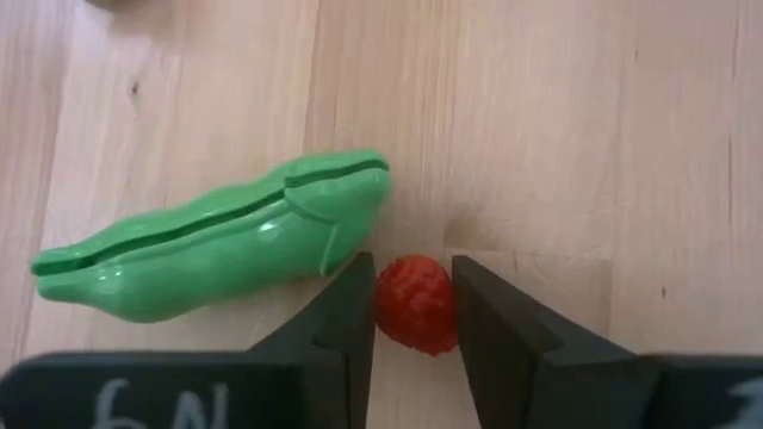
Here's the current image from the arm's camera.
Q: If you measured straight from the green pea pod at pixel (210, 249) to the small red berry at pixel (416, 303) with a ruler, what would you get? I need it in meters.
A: 0.055 m
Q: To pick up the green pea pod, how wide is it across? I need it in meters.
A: 0.028 m
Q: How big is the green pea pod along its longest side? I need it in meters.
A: 0.092 m
